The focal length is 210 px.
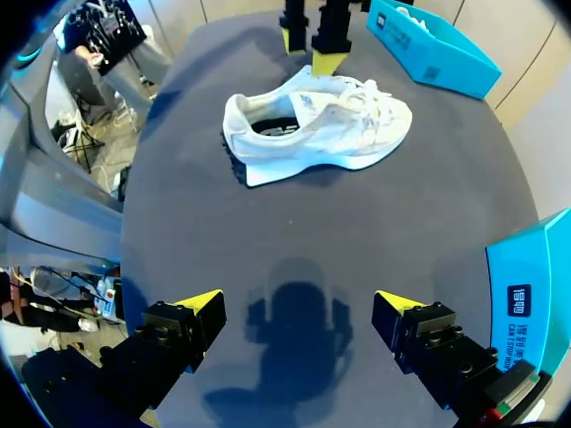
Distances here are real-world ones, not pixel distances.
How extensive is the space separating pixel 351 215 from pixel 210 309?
224mm

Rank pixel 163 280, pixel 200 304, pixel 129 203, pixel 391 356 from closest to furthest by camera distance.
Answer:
pixel 200 304
pixel 391 356
pixel 163 280
pixel 129 203

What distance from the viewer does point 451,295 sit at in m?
0.22

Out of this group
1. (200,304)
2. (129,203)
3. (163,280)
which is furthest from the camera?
(129,203)

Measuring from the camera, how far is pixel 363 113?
216 millimetres

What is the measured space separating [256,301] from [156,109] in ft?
1.53

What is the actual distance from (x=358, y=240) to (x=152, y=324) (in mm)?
251

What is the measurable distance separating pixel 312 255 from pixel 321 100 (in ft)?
0.65

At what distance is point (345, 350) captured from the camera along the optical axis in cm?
22.0

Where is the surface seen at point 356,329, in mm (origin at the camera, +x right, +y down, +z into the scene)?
(90, 150, 227)

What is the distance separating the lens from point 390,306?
8.9 centimetres

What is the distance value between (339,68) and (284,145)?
12.34 inches

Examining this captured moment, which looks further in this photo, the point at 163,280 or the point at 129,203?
the point at 129,203

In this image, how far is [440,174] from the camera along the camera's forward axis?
283 millimetres

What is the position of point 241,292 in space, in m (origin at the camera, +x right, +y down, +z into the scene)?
(-0.059, 0.101, 0.252)

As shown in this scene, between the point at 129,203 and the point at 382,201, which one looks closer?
the point at 382,201

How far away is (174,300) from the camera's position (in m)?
0.25

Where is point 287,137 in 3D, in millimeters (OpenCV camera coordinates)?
(1, -85, 220)

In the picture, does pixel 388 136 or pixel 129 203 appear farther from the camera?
pixel 129 203

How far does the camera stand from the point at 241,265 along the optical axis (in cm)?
26.3

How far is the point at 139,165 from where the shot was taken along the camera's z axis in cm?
33.0

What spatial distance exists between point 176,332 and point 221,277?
0.666 ft

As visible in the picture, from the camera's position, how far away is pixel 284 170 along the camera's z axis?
28.6 cm
